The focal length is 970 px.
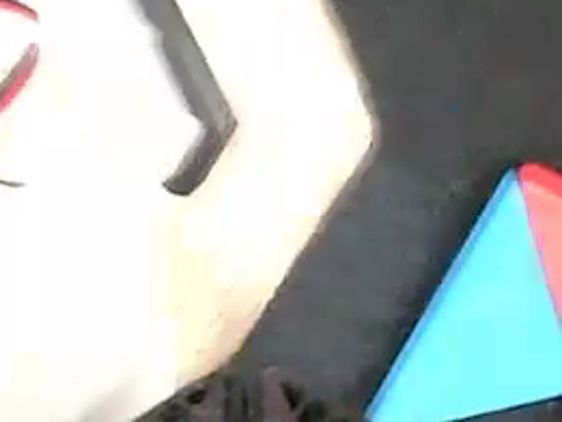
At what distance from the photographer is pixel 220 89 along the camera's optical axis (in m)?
0.159

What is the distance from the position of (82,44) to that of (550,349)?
0.089 m

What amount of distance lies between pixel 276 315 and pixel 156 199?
2.9 cm

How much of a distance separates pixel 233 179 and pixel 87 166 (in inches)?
1.00

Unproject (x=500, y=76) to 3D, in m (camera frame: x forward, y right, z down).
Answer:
(0.140, 0.032, -0.019)

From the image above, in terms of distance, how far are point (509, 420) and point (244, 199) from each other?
2.29 inches

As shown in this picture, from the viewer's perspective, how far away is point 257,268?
0.554ft

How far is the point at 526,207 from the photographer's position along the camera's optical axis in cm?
14.3

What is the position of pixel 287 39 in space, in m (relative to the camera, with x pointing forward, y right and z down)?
(0.152, 0.001, -0.026)

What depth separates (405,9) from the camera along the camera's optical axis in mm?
142

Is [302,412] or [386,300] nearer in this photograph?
[302,412]

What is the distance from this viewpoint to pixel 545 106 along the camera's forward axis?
138 mm

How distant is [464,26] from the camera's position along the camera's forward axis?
0.458ft

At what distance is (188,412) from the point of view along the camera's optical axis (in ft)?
0.390

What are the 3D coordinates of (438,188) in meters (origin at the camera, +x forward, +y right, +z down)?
(0.149, 0.024, -0.004)

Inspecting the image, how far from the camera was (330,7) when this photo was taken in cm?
14.8

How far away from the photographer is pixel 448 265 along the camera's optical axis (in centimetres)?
15.4

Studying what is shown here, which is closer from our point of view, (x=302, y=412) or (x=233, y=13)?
(x=302, y=412)

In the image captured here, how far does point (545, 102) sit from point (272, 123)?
0.044 m
